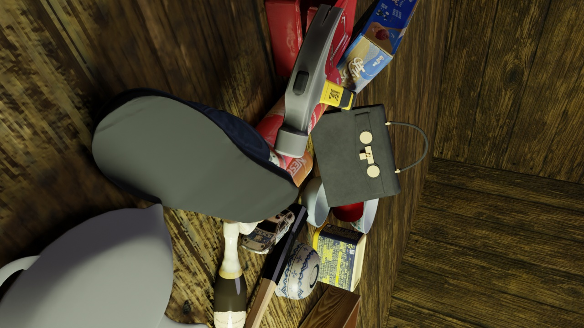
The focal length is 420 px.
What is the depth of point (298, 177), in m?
0.594
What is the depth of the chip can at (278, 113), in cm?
63.1
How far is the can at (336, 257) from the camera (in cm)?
97.1
